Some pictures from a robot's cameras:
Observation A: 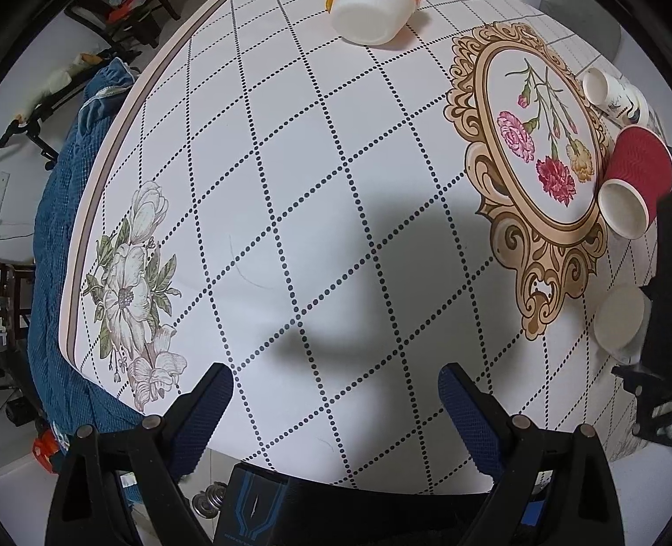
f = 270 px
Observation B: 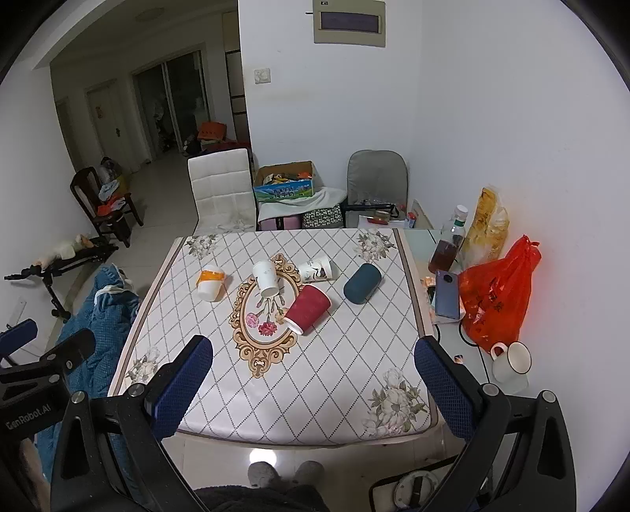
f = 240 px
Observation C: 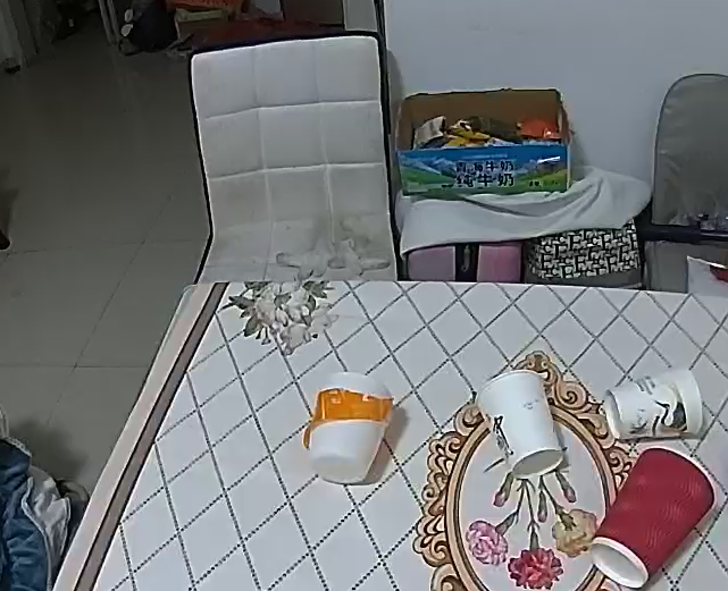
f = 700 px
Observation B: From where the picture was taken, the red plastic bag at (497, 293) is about 0.45 m away.
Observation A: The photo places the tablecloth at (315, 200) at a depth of 0.17 m.
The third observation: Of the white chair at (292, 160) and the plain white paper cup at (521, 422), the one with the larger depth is the white chair.
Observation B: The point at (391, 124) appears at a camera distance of 1.17 m.
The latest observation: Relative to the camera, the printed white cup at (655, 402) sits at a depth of 0.62 m.
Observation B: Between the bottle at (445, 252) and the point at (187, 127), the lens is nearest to the bottle at (445, 252).
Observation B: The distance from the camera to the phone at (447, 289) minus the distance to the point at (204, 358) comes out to 0.47 m.
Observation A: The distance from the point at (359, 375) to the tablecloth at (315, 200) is 0.12 m.
